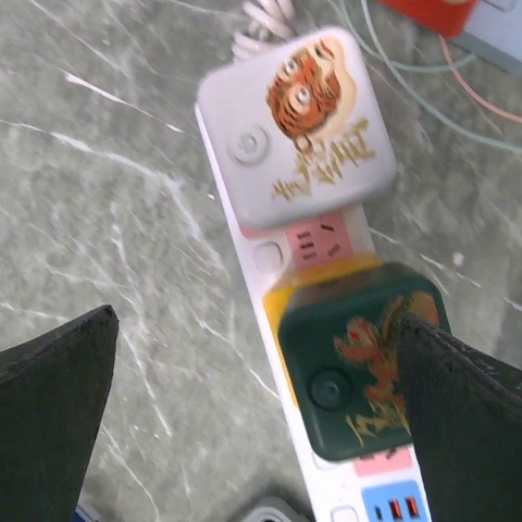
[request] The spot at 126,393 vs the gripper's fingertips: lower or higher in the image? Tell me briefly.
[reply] The spot at 126,393 is lower in the image.
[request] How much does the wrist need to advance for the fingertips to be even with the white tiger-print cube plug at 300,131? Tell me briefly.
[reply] 5.2 centimeters in the pointing direction.
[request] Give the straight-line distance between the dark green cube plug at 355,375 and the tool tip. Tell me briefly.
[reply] Around 4.0 centimeters, I'd say.
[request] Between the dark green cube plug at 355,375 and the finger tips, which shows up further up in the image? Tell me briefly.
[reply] The finger tips are further up in the image.
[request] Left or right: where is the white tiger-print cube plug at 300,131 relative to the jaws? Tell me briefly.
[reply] Easy: right.
